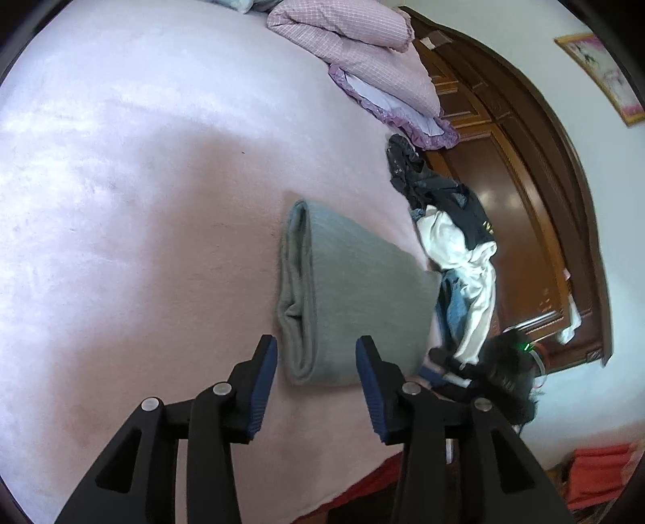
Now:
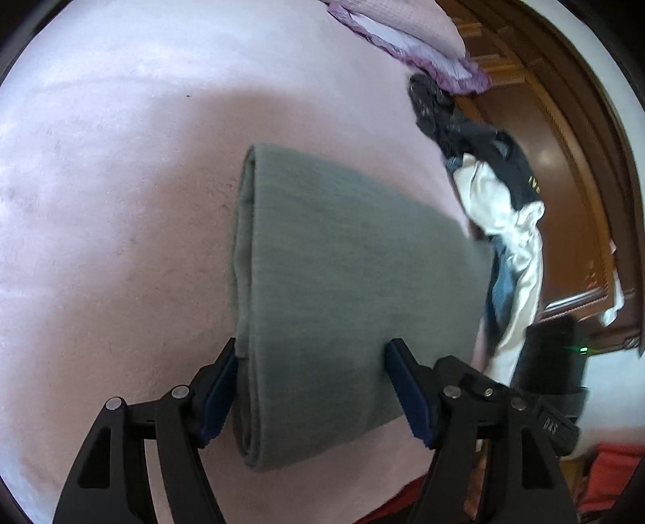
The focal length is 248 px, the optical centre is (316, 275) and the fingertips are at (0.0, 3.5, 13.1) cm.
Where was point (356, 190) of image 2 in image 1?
[356, 235]
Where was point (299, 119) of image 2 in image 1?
[312, 180]
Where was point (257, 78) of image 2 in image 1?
[285, 145]
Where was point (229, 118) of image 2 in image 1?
[271, 175]
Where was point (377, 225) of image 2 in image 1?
[368, 260]
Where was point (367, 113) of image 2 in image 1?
[355, 175]
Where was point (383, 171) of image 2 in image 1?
[366, 221]
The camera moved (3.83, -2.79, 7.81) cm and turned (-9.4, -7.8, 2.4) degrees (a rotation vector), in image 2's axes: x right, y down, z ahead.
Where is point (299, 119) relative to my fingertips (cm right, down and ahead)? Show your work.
In image 1: (312, 180)
Lens distortion: significant, but it mostly cancels in the depth
Corrected for the turn = (312, 180) rotated by (9.4, 7.8, -2.4) degrees = (342, 128)
Parallax in x = 342 - 299 = 43 px
Pixels from centre = 342 - 316 = 26 px
Depth = (focal length * move right - pixels from centre * move ahead) / parallax = (248 * 3.83 - 26 * 7.81) / 43 = (949.84 - 203.06) / 43 = 746.78 / 43 = 17.4 cm
Right of the camera ~ -1.3 cm
Down from the camera ~ -12.9 cm
From the fingertips = (right, down, depth) - fingertips = (-1.3, -12.9, 17.4) - (0.0, 3.5, 13.1) = (-1.3, -16.4, 4.3) cm
Between the fingers? no
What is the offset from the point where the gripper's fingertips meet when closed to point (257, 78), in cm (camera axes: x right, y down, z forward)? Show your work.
In image 1: (285, 145)
Lens distortion: too large to triangulate
Depth ~ 15.1 cm
Right of the camera ~ -4.8 cm
Down from the camera ~ -16.2 cm
From the fingertips = (right, down, depth) - fingertips = (-4.8, -16.2, 15.1) - (0.0, 3.5, 13.1) = (-4.8, -19.7, 2.0) cm
Between the fingers? no
